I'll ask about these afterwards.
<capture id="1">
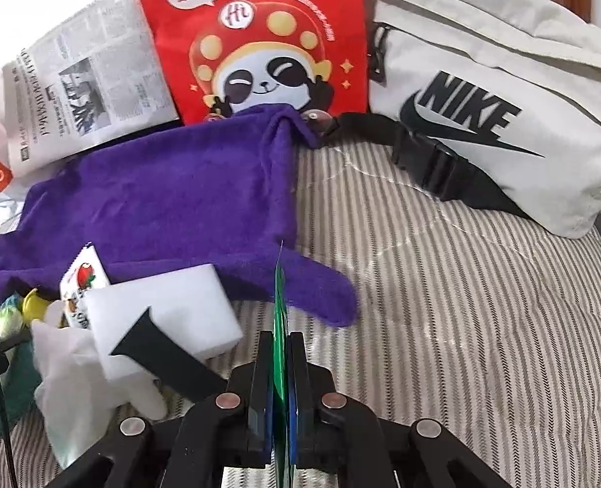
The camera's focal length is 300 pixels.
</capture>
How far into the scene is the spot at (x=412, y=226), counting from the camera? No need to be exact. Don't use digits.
twenty-four centimetres
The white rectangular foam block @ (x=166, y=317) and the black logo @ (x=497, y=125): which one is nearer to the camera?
the white rectangular foam block
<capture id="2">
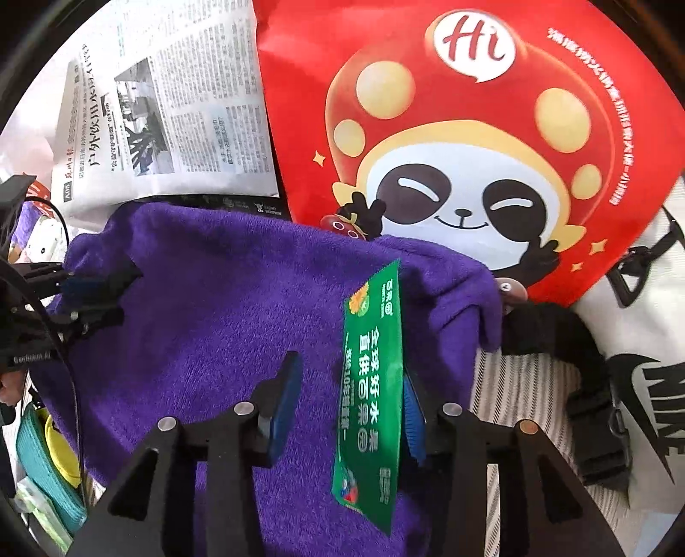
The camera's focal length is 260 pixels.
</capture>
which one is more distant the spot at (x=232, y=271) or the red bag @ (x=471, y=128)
the spot at (x=232, y=271)
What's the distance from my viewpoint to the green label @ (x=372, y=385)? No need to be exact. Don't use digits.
eleven centimetres
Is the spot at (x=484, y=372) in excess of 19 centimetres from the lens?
no
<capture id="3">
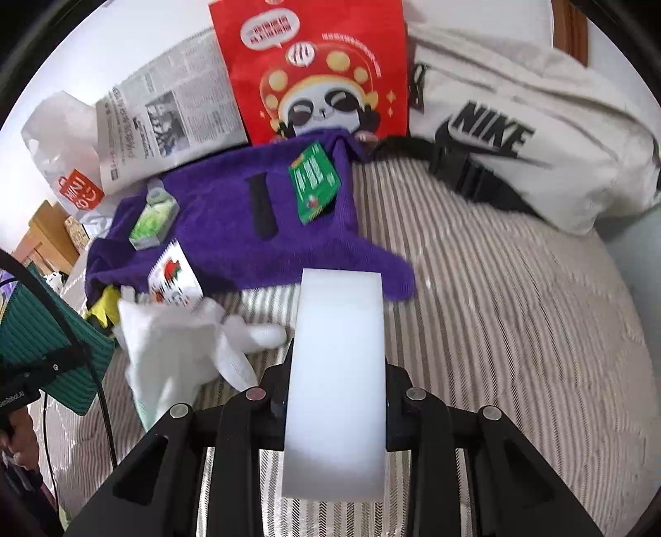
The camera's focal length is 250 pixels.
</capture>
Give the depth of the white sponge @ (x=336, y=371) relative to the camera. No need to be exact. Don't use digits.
eight centimetres
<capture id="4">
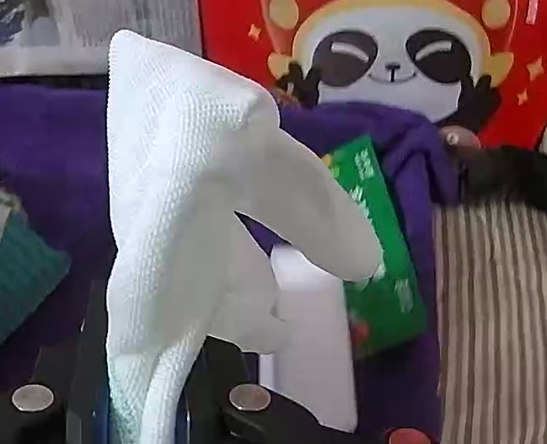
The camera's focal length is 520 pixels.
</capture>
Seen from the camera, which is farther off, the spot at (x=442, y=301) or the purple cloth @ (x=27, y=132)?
the purple cloth @ (x=27, y=132)
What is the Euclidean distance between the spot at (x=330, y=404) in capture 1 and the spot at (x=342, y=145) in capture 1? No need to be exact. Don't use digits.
twenty-nine centimetres
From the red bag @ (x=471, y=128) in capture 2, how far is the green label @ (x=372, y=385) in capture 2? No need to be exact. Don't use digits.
twelve centimetres
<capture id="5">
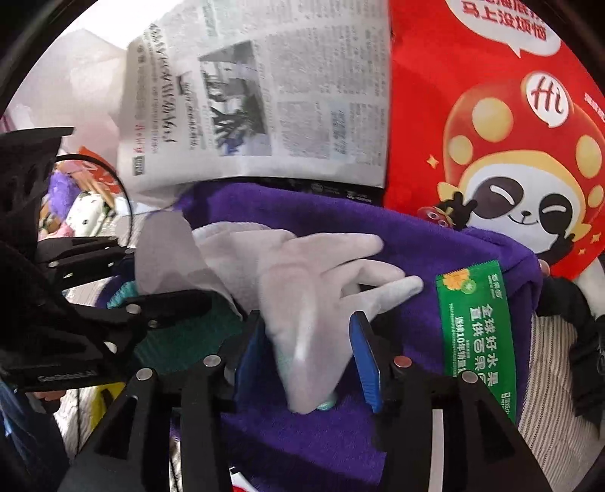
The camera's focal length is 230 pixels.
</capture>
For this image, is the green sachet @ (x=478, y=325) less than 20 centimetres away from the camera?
yes
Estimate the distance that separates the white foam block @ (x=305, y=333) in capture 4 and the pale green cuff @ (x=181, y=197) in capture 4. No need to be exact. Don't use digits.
thirteen centimetres
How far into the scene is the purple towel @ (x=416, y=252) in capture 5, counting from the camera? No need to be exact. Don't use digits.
seventeen centimetres
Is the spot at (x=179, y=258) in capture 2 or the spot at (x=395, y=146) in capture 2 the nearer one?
the spot at (x=395, y=146) in capture 2
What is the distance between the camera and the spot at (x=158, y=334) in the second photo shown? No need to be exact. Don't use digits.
sixteen centimetres
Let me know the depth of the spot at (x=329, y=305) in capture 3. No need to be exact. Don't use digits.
nine centimetres
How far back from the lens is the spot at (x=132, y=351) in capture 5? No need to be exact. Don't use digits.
eight centimetres
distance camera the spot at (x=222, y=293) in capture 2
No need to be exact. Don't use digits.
seventeen centimetres
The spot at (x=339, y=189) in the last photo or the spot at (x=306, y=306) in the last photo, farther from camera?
the spot at (x=339, y=189) in the last photo
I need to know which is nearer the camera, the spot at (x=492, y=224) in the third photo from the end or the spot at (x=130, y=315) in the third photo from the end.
the spot at (x=130, y=315) in the third photo from the end
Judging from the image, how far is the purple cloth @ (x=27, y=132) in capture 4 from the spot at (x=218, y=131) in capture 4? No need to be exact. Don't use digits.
twenty-nine centimetres
